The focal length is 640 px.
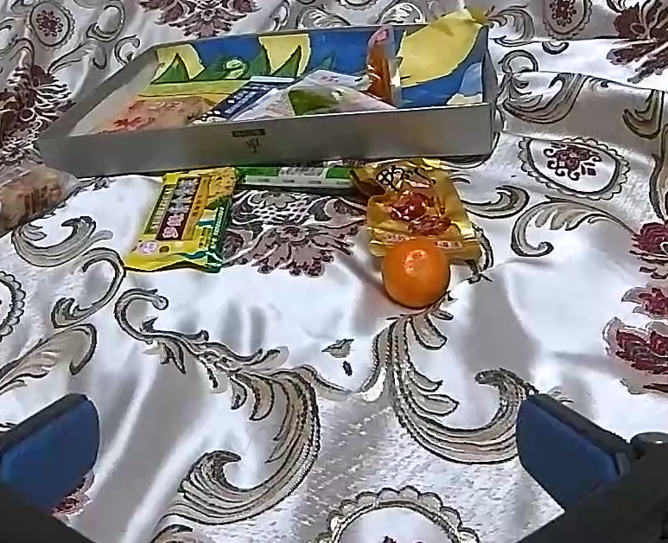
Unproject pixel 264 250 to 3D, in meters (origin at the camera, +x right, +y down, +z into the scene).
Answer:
(-0.040, -0.012, 0.371)

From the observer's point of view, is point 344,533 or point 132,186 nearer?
point 344,533

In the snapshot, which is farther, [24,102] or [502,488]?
[24,102]

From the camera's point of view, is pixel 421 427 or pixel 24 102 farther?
pixel 24 102

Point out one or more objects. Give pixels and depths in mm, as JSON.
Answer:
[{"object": "gold packet", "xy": [417, 211], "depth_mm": 373}, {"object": "thin green stick pack", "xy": [296, 176], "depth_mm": 433}, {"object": "yellow-green packet", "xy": [184, 221], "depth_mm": 393}, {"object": "small orange", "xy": [415, 273], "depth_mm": 314}]

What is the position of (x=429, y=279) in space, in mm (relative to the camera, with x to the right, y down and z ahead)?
(47, 4, 313)

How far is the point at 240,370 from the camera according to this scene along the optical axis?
28.6 cm

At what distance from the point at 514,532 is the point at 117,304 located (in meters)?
0.23

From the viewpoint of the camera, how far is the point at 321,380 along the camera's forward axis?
0.26 metres

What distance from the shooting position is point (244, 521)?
21.1 centimetres

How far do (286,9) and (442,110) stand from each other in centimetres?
35.9

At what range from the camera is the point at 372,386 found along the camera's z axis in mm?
255

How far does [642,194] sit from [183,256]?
27.8 cm

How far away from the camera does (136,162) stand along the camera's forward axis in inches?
18.60

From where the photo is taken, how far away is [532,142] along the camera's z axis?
42.6 cm

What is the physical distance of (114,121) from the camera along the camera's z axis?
1.704 feet

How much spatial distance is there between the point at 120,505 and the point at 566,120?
1.238 feet

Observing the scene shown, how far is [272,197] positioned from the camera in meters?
0.42
